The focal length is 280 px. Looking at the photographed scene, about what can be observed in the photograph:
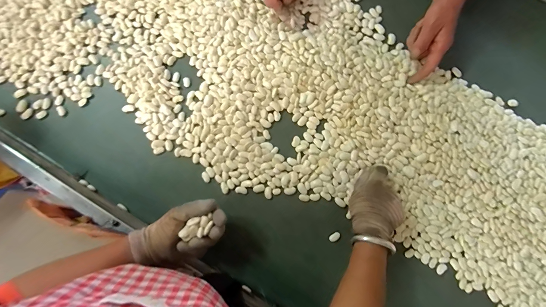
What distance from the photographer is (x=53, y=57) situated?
1.784 ft

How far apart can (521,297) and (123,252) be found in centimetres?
67.2

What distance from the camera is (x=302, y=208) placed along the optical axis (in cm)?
51.5

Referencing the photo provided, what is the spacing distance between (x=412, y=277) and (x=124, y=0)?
0.77 m

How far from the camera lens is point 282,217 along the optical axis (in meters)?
0.51

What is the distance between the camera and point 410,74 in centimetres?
53.6

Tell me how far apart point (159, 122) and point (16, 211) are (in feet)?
4.17

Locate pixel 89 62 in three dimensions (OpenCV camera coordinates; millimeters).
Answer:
(-362, -181, 552)

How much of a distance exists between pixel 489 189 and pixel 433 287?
0.20m

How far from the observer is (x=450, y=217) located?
0.51 meters

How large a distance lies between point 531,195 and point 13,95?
969 mm

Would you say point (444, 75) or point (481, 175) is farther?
point (444, 75)

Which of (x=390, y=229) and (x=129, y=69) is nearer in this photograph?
(x=390, y=229)

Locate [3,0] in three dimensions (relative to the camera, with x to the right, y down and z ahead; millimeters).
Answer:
(-538, -305, 557)

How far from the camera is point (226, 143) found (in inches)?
20.62

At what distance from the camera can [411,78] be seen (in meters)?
0.53

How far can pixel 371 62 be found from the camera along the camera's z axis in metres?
0.54

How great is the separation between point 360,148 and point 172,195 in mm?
361

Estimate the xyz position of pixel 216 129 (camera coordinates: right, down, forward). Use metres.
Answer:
(-0.107, -0.046, 0.526)

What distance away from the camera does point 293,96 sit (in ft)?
1.77

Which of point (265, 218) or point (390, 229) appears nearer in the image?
point (390, 229)
